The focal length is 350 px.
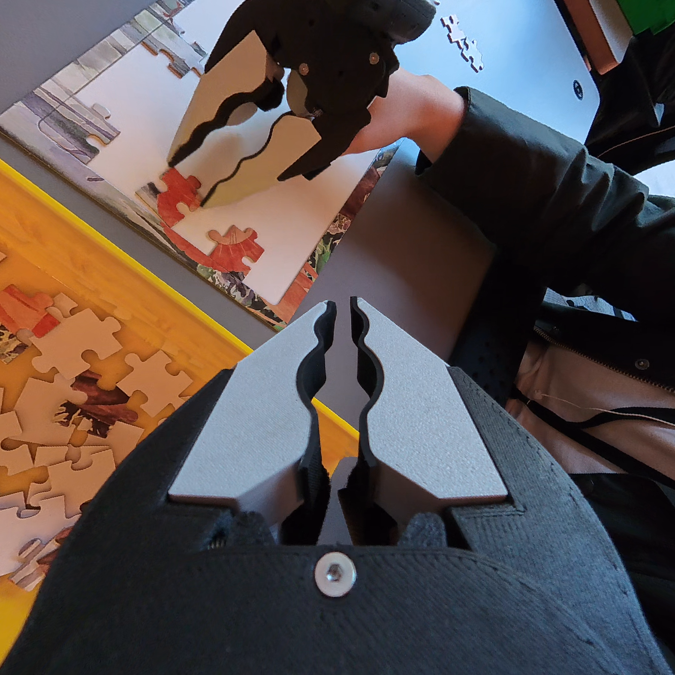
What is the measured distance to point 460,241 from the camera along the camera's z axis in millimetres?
412

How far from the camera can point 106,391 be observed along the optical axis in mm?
223

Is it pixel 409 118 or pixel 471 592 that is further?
pixel 409 118

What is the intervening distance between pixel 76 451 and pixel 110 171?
183mm

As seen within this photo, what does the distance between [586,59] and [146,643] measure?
1063 millimetres

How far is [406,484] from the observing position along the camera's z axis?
6.6 centimetres

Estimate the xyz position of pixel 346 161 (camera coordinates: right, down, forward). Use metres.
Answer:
(0.009, -0.173, 0.335)

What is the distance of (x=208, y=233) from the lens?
265 millimetres

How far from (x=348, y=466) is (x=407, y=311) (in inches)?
6.47

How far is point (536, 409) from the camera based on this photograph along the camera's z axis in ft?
1.38

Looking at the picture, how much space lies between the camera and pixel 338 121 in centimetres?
22.0

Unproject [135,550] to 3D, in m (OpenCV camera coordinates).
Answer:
(-0.033, 0.035, 0.058)

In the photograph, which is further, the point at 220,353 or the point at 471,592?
the point at 220,353

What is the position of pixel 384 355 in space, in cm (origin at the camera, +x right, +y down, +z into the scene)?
(1.4, 0.5, 10.0)

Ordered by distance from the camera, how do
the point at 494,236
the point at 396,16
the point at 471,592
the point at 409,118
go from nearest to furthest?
the point at 471,592 < the point at 396,16 < the point at 409,118 < the point at 494,236

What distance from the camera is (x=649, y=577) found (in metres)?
0.28

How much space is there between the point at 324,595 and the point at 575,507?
0.05 meters

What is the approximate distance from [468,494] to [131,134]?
301 mm

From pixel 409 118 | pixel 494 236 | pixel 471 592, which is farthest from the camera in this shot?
pixel 494 236

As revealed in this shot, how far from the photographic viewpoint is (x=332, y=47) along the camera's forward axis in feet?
0.66

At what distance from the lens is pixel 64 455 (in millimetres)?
210

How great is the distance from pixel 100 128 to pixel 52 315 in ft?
0.43
